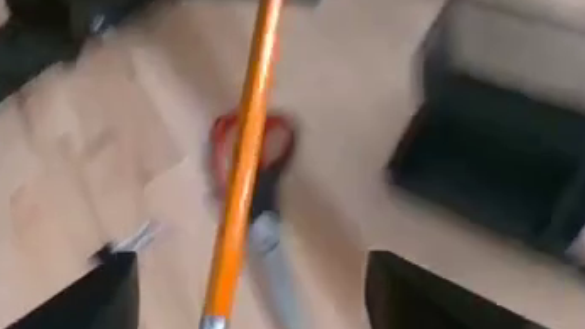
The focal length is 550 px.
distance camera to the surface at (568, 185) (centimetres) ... 36.7
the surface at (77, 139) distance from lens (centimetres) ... 48.8
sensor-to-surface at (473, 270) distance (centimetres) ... 37.3
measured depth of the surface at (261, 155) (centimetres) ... 43.4
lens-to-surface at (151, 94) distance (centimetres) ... 48.5
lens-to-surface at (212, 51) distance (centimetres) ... 48.4
